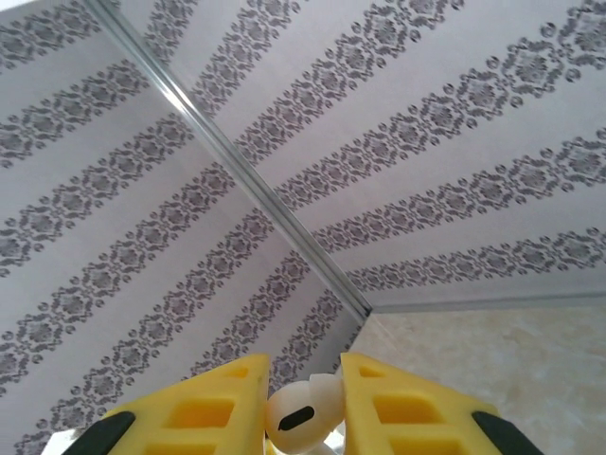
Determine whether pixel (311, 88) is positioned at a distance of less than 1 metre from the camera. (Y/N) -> Y
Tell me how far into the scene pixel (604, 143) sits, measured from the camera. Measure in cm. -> 42.1 centimetres
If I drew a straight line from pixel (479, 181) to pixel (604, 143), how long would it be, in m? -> 0.153 metres
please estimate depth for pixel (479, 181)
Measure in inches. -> 21.5 inches
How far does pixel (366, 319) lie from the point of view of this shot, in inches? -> 35.1 inches
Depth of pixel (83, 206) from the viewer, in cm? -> 66.8 centimetres
